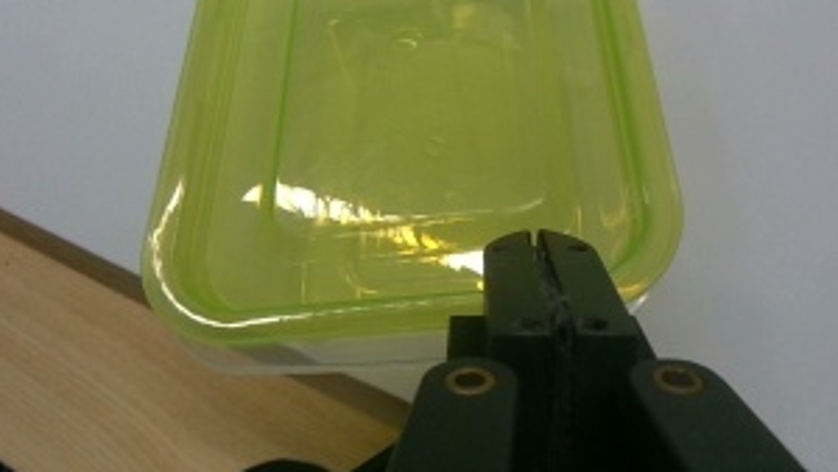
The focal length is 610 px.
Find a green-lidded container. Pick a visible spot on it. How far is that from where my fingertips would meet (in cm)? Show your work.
Where the fingertips would meet: at (530, 283), depth ≈ 11.2 cm
Green-lidded container: at (420, 104), depth ≈ 20.6 cm
Ahead = object depth − fingertip depth = 20.6 − 11.2 = 9.4 cm
Right of the fingertips ≈ -3.0 cm
Down from the fingertips ≈ -5.5 cm
Straight-line distance = √(ahead² + right² + down²) = √(9.4² + (-3.0)² + (-5.5)²) = 11.3 cm
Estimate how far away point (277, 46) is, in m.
0.222
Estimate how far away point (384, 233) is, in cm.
18.6
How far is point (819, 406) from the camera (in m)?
0.155
